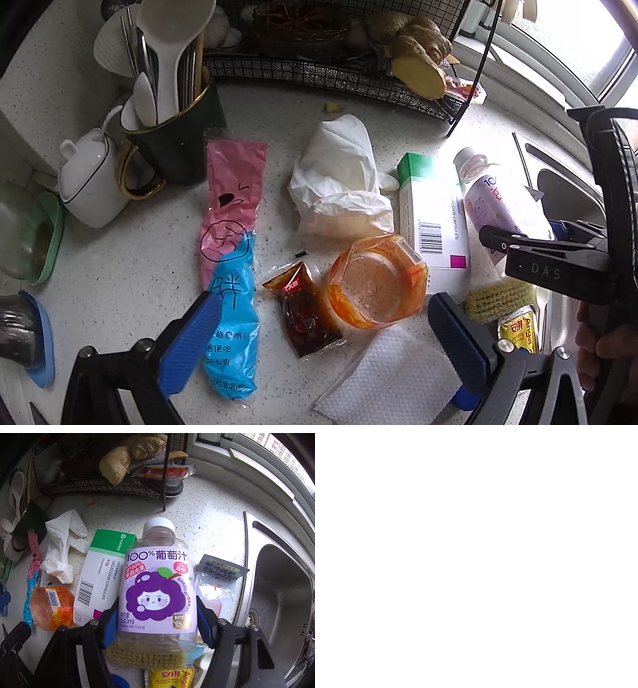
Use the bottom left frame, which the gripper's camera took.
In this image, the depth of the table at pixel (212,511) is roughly 7 inches.
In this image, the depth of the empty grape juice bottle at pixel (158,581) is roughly 3 inches.
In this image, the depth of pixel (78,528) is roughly 7 inches.
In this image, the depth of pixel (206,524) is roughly 6 inches.
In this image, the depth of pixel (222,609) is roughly 5 inches.
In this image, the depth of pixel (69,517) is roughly 6 inches.
